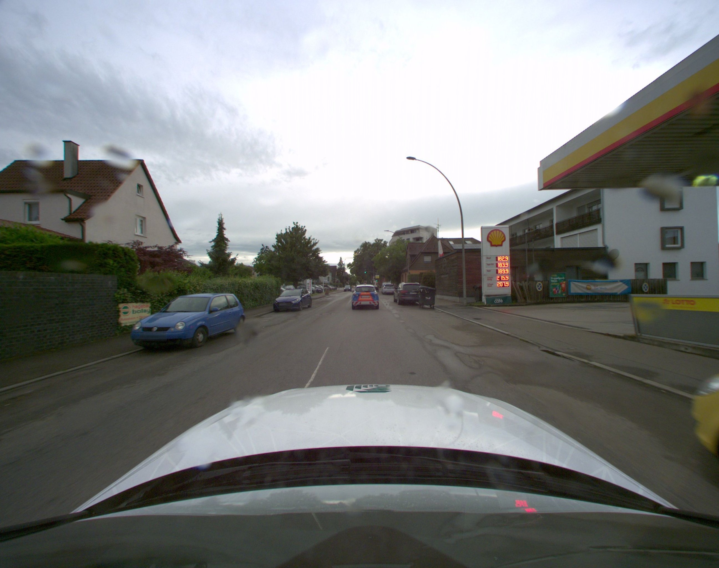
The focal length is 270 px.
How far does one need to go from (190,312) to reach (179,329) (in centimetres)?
74

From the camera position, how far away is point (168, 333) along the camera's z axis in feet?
22.5

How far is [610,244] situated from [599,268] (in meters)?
1.97

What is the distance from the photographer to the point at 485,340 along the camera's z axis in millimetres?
7468

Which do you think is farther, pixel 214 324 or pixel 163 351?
pixel 214 324

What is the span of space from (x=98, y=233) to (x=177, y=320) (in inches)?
590

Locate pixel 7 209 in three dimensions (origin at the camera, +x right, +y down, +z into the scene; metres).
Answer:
(-20.71, -4.15, 15.62)

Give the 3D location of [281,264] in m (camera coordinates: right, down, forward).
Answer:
(-9.12, -1.92, 29.68)

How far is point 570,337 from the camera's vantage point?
736 centimetres

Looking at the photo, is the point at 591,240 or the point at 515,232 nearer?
the point at 591,240

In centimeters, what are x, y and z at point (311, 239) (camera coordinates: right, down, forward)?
(-627, -504, 3205)

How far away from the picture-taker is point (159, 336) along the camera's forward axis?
6.80 metres

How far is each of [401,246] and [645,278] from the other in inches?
1397

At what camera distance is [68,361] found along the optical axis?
601 cm

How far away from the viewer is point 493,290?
677 inches

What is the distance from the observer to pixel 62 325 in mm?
7067

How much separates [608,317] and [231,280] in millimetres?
18436

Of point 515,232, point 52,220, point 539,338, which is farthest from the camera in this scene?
point 515,232

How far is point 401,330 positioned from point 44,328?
954 cm

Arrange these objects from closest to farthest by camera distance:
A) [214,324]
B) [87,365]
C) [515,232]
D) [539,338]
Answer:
[87,365] → [539,338] → [214,324] → [515,232]

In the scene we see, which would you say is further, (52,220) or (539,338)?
(52,220)

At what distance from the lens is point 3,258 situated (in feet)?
27.3

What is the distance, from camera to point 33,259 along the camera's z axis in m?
8.47
